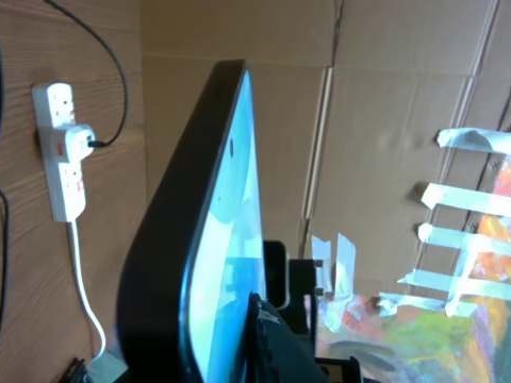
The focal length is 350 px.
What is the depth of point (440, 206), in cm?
87.7
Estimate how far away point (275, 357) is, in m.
0.067
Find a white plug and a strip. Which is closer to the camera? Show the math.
White plug: pixel (65, 137), depth ≈ 46.3 cm
Strip: pixel (473, 138), depth ≈ 80.7 cm
Depths: 46.3 < 80.7
Closer to the camera: white plug
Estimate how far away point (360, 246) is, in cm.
94.4
